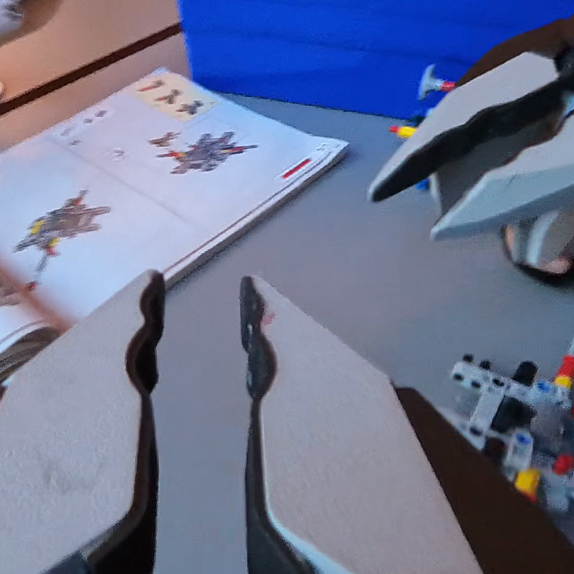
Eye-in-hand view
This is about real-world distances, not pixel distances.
**Question:** Length of the straight line joining the spot at column 300, row 468 and the spot at column 418, row 336?
**Answer:** 23.5 centimeters.

**Question:** How far would I have to move to get from the spot at column 312, row 269 to the spot at column 117, row 499 in a straight line?
**Answer:** 27.2 centimeters.

**Question:** checking depth order, the spot at column 312, row 269 or the spot at column 300, row 468 nearer the camera?
**Answer:** The spot at column 300, row 468.

**Question:** Please tell me the depth of the spot at column 225, row 462 as seen from the camera.
**Answer:** 24.3 centimeters.

**Question:** I need the depth offset of the spot at column 166, row 254 relative to the spot at column 117, row 499, please.
**Answer:** 25.8 centimeters.

**Question:** What's the 3D distance the spot at column 225, row 462 to the spot at column 166, row 254?
**Answer:** 13.7 centimeters.

**Question:** Guess how far the spot at column 418, row 336 is from the lens.
**Answer:** 30.5 centimeters.

